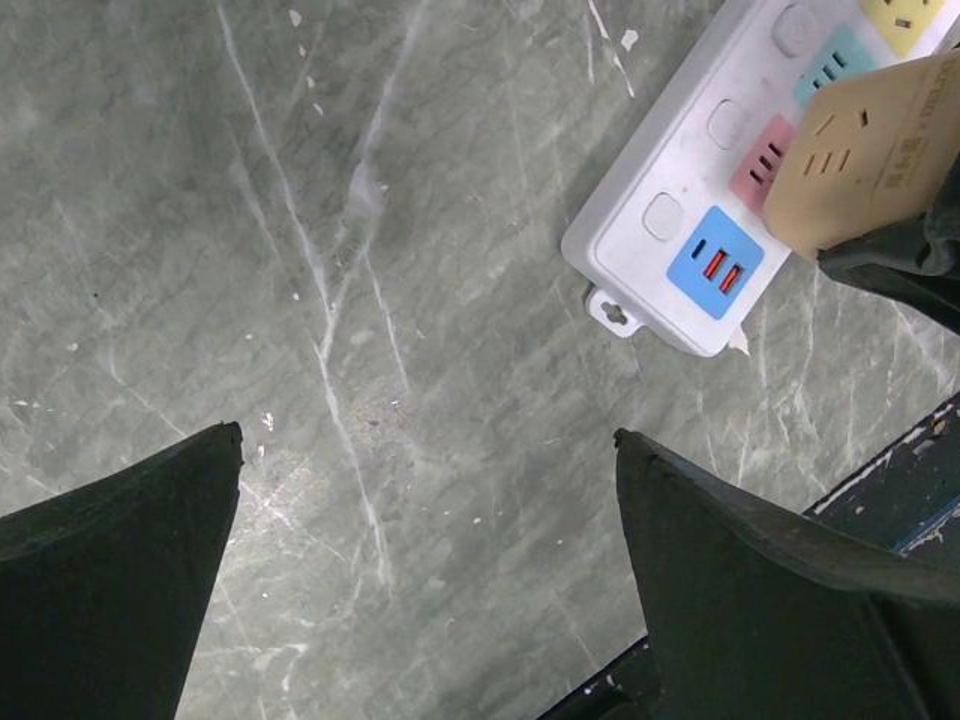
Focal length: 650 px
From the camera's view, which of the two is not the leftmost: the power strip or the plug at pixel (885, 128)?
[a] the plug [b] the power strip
[a] the plug
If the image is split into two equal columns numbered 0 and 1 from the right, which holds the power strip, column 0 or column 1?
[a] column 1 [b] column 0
[b] column 0
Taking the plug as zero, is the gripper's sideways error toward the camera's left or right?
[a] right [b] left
[b] left
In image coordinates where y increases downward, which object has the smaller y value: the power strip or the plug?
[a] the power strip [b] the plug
[b] the plug
